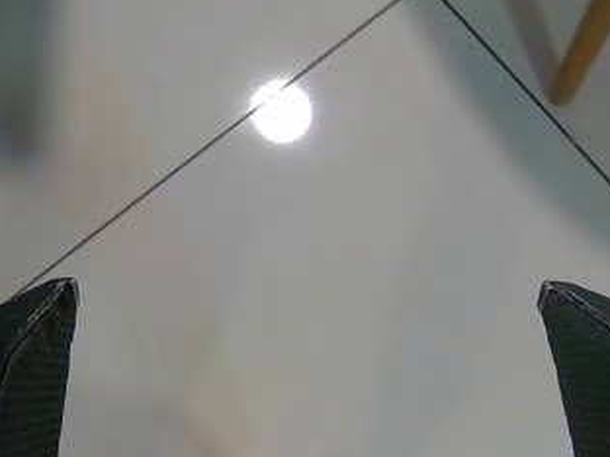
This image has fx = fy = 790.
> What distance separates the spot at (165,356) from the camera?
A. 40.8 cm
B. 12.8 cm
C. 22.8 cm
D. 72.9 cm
D
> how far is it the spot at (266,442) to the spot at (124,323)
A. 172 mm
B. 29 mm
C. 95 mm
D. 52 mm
A
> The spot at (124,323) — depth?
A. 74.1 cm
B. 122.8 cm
A
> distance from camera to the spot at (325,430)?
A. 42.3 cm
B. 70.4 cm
B
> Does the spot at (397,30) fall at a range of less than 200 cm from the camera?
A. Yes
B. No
A
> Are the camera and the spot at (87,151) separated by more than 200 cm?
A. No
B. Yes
A
